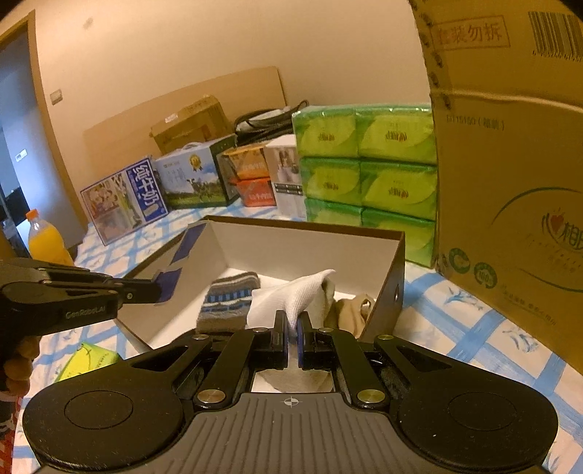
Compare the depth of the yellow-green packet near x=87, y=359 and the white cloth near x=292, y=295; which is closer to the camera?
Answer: The white cloth.
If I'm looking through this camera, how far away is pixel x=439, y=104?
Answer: About 25.3 cm.
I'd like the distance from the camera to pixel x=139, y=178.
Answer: About 81.2 cm.
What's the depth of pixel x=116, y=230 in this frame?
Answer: About 82.4 cm.
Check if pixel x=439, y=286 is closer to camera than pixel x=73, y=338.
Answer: Yes.
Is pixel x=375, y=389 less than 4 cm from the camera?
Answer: No.
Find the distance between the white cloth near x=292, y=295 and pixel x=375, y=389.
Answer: About 9.5 cm.
